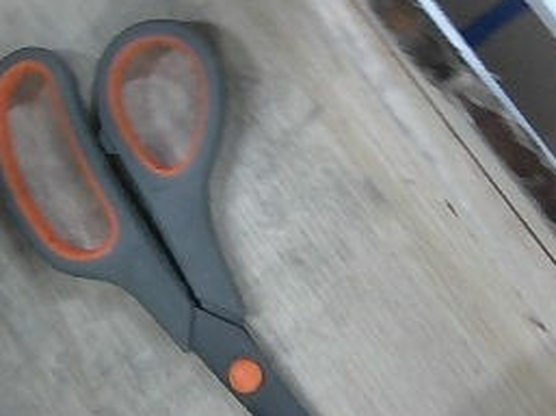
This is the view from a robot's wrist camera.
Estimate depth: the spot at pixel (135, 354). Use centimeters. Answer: It's about 30.9 cm away.
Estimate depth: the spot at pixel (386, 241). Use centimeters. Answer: It's about 30.2 cm away.
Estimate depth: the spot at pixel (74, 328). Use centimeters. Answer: It's about 31.0 cm away.
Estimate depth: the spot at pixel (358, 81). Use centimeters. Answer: It's about 30.2 cm away.
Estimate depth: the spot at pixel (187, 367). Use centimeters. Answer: It's about 30.8 cm away.
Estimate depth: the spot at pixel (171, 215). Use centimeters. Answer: It's about 29.7 cm away.
